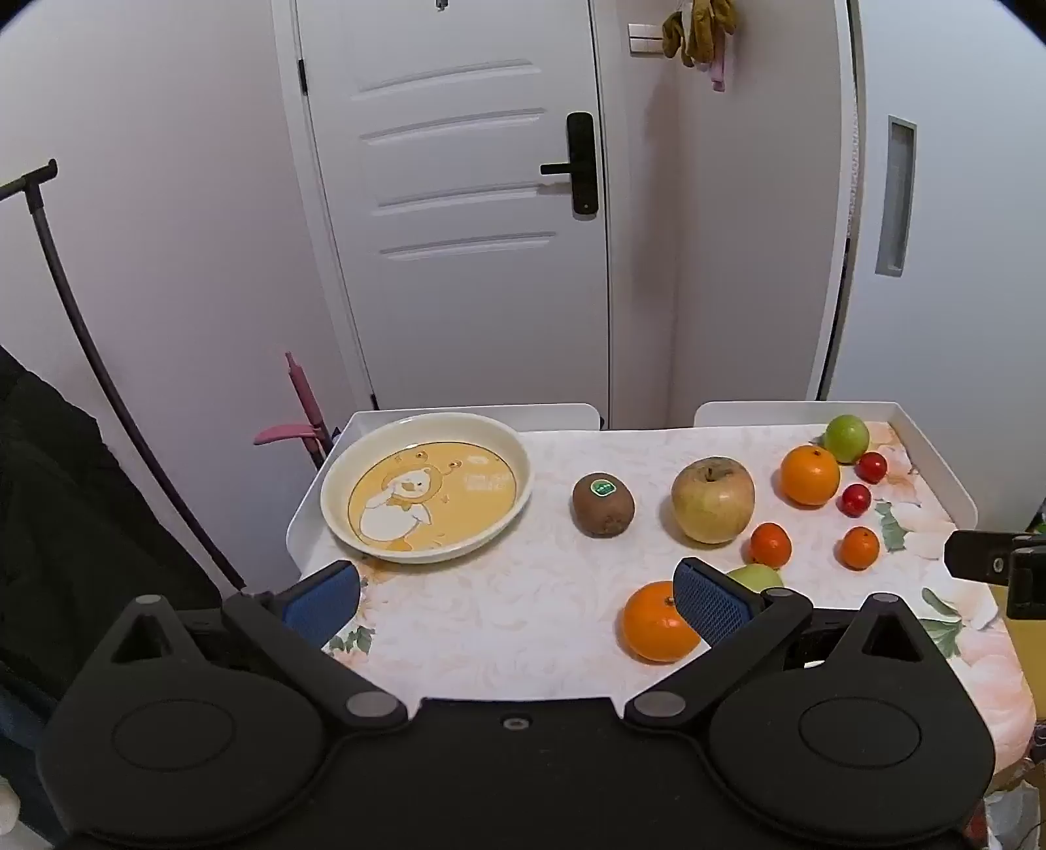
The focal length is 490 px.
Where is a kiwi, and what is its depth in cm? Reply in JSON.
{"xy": [605, 506], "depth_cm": 39.6}
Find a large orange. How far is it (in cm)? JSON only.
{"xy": [808, 467], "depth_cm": 39.2}
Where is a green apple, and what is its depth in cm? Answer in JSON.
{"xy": [844, 435], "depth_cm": 43.3}
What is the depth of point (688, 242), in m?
1.072
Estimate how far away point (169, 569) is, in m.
0.547
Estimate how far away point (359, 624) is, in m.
0.356
